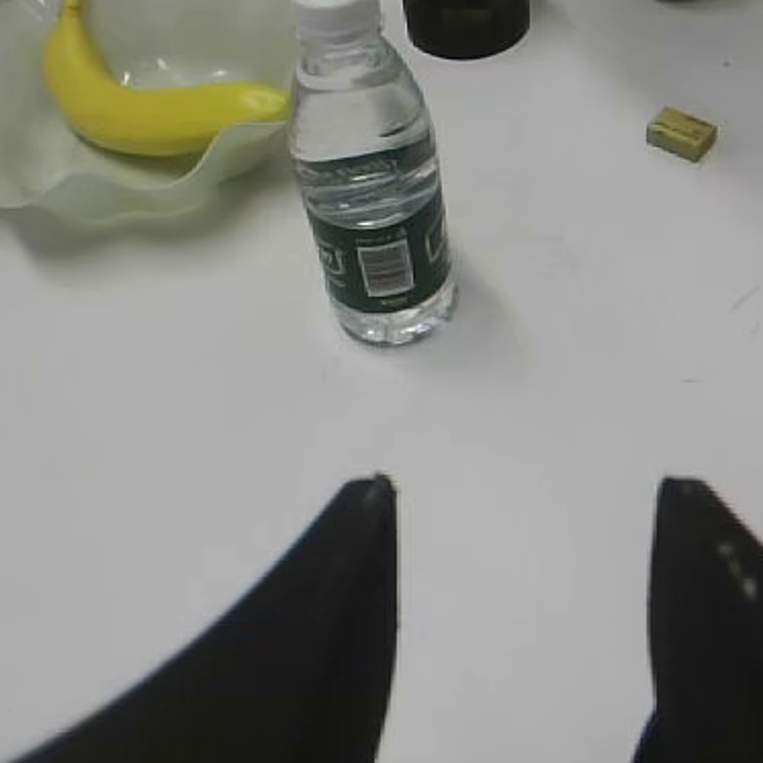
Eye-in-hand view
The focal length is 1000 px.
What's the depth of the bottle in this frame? 36.5 centimetres.
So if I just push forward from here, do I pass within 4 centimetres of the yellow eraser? No.
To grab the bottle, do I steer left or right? Left.
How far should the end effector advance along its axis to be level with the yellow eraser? 41.9 centimetres.
